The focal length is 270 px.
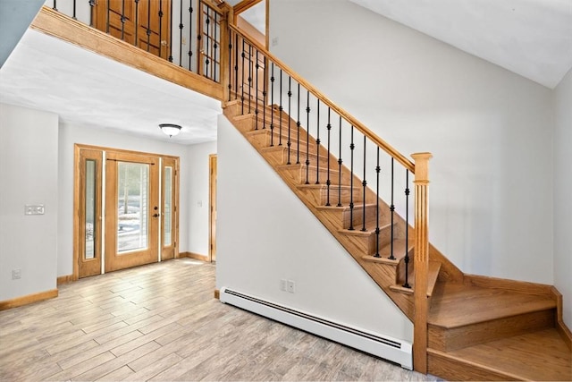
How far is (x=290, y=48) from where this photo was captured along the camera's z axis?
407cm

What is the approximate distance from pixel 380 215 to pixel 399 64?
1.74 m

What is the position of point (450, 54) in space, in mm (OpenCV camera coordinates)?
(1701, -1410, 2828)

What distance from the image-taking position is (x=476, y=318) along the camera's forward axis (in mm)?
2027

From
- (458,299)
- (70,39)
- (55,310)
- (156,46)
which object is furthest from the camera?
(156,46)

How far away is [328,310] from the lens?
2.46 m

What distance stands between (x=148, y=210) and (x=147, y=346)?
3.08m

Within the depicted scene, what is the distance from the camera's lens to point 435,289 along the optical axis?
2.62 metres

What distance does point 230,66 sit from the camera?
3230mm

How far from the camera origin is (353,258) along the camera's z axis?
233 centimetres

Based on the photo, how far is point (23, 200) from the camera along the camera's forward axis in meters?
3.21

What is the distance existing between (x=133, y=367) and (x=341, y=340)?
163cm

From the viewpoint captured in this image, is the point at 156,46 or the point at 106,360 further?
the point at 156,46

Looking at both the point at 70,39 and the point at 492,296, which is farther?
the point at 492,296

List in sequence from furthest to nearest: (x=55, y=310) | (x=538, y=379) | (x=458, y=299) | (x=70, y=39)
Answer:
(x=55, y=310), (x=458, y=299), (x=70, y=39), (x=538, y=379)

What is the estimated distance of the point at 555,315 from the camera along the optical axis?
223 cm

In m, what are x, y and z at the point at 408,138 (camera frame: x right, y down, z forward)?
(1.37, -0.59, 3.07)

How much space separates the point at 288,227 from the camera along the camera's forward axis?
9.01 ft

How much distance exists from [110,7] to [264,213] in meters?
2.99

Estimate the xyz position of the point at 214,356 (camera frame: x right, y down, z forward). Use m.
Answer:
(-0.56, 1.31, 2.18)

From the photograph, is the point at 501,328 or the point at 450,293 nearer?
the point at 501,328

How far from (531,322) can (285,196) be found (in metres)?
2.27

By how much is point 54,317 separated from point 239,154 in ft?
8.40
